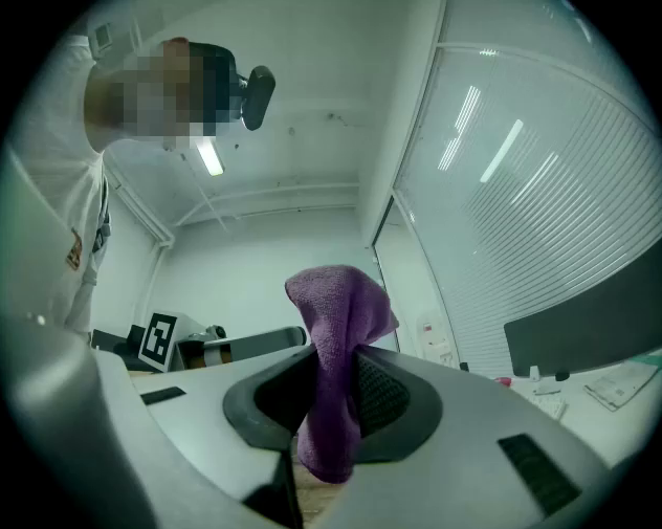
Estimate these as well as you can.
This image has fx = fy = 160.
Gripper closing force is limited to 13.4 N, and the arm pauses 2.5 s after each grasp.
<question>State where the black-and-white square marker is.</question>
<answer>on the side of a white box</answer>
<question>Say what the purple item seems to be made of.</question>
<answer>terry fabric</answer>
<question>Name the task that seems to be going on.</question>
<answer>picking up or handling a cloth</answer>
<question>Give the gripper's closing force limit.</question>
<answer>13.4 N</answer>
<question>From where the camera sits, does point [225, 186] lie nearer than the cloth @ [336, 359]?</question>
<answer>no</answer>
